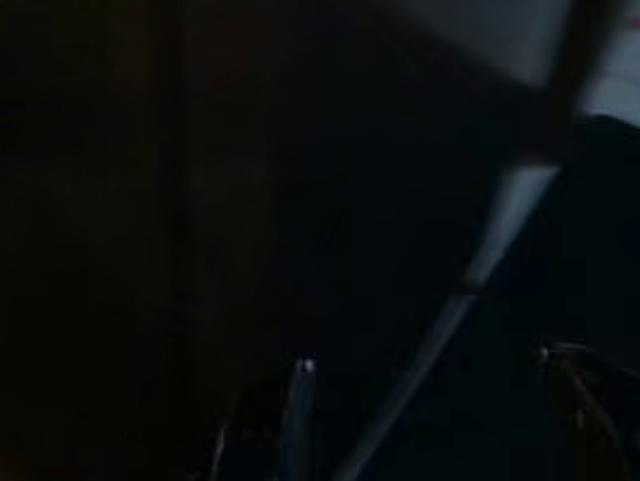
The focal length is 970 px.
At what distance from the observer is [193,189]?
1.554 feet

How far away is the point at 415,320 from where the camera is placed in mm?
910

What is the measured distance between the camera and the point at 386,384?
0.910 meters

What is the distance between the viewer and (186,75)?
1.389 ft

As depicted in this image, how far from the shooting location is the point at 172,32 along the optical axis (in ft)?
1.347
